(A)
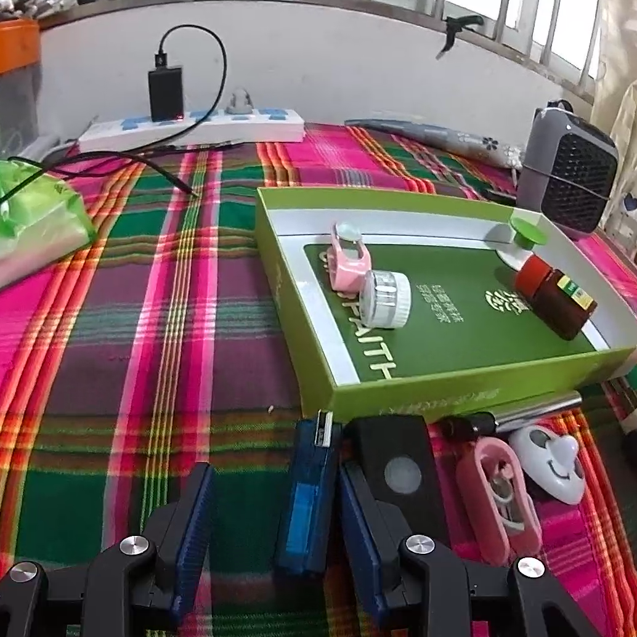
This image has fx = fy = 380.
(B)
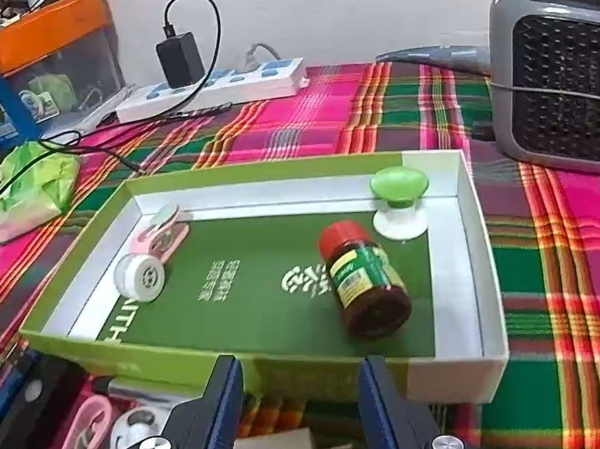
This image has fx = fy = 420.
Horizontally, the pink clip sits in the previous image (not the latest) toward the right.
